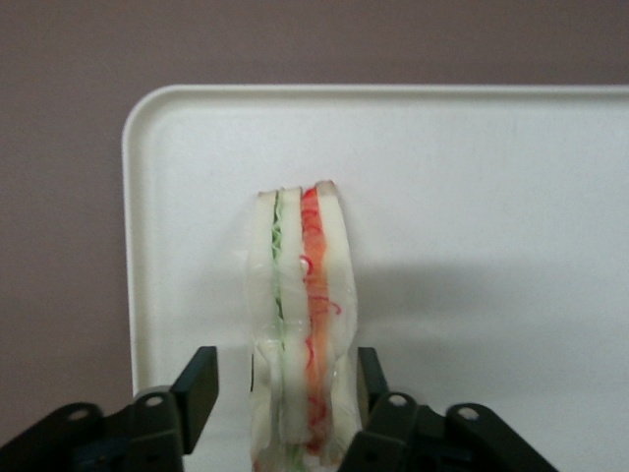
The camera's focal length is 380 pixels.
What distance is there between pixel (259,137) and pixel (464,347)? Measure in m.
0.181m.

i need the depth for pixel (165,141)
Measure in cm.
22.5cm.

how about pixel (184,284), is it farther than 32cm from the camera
No.

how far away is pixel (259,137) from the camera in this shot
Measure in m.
0.227m.

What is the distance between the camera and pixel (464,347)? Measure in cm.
23.8cm.

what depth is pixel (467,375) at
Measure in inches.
9.4in.

